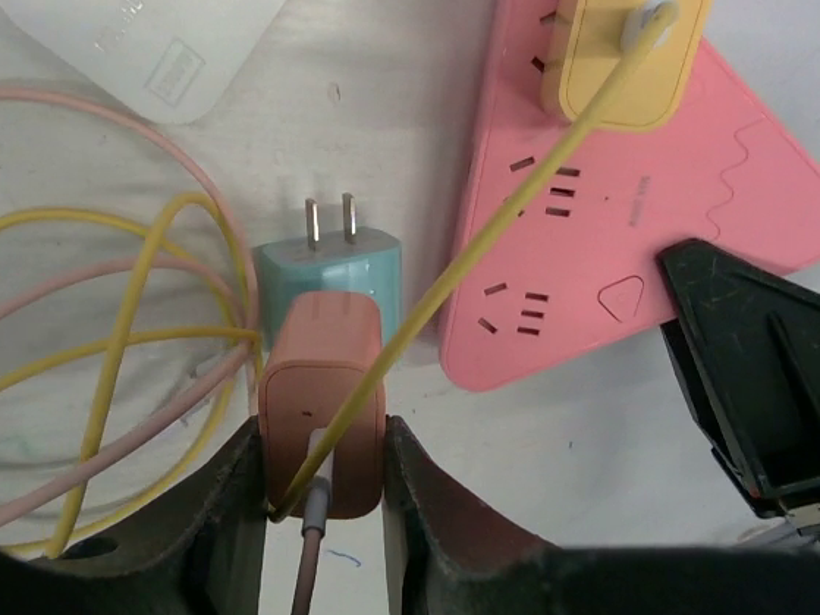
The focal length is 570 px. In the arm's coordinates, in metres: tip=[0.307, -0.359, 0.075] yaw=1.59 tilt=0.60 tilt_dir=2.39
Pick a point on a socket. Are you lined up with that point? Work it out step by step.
Socket: at (615, 220)
Going straight down, the gripper lands at: (328, 422)
Error right in the image ≈ 0.103 m
Error up in the image ≈ 0.041 m
Image right, in the arm's axes = (cos(yaw), sin(yaw)) = (cos(1.59), sin(1.59)) = (-0.019, 1.000)
Image up, in the arm's axes = (-sin(yaw), cos(yaw)) = (-1.000, -0.019)
Move = error right * image right + error up * image up = 0.103 * (-0.019, 1.000) + 0.041 * (-1.000, -0.019) = (-0.043, 0.102) m
Target = tip + move = (0.307, -0.359) + (-0.043, 0.102) = (0.264, -0.257) m
Distance to move = sqrt((-0.043)^2 + 0.102^2) = 0.111 m
Lined up (within 0.02 m)? 0.111 >= 0.02, so no
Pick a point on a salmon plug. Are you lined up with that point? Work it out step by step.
Salmon plug: at (321, 395)
Going straight down, the gripper lands at: (328, 422)
Error right in the image ≈ -0.010 m
Error up in the image ≈ 0.020 m
Image right, in the arm's axes = (cos(yaw), sin(yaw)) = (cos(1.59), sin(1.59)) = (-0.019, 1.000)
Image up, in the arm's axes = (-sin(yaw), cos(yaw)) = (-1.000, -0.019)
Move = error right * image right + error up * image up = -0.010 * (-0.019, 1.000) + 0.020 * (-1.000, -0.019) = (-0.020, -0.010) m
Target = tip + move = (0.307, -0.359) + (-0.020, -0.010) = (0.287, -0.369) m
Distance to move = sqrt((-0.020)^2 + (-0.010)^2) = 0.022 m
Lined up (within 0.02 m)? 0.022 >= 0.02, so no
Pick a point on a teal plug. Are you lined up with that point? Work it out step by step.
Teal plug: at (329, 272)
Going straight down, the gripper lands at: (328, 422)
Error right in the image ≈ 0.015 m
Error up in the image ≈ 0.029 m
Image right, in the arm's axes = (cos(yaw), sin(yaw)) = (cos(1.59), sin(1.59)) = (-0.019, 1.000)
Image up, in the arm's axes = (-sin(yaw), cos(yaw)) = (-1.000, -0.019)
Move = error right * image right + error up * image up = 0.015 * (-0.019, 1.000) + 0.029 * (-1.000, -0.019) = (-0.029, 0.014) m
Target = tip + move = (0.307, -0.359) + (-0.029, 0.014) = (0.278, -0.345) m
Distance to move = sqrt((-0.029)^2 + 0.014^2) = 0.032 m
Lined up (within 0.02 m)? 0.032 >= 0.02, so no
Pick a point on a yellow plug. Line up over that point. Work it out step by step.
Yellow plug: at (630, 44)
Going straight down, the gripper lands at: (328, 422)
Error right in the image ≈ 0.062 m
Error up in the image ≈ 0.090 m
Image right, in the arm's axes = (cos(yaw), sin(yaw)) = (cos(1.59), sin(1.59)) = (-0.019, 1.000)
Image up, in the arm's axes = (-sin(yaw), cos(yaw)) = (-1.000, -0.019)
Move = error right * image right + error up * image up = 0.062 * (-0.019, 1.000) + 0.090 * (-1.000, -0.019) = (-0.091, 0.060) m
Target = tip + move = (0.307, -0.359) + (-0.091, 0.060) = (0.216, -0.299) m
Distance to move = sqrt((-0.091)^2 + 0.060^2) = 0.109 m
Already lined up (within 0.02 m)? 0.109 >= 0.02, so no
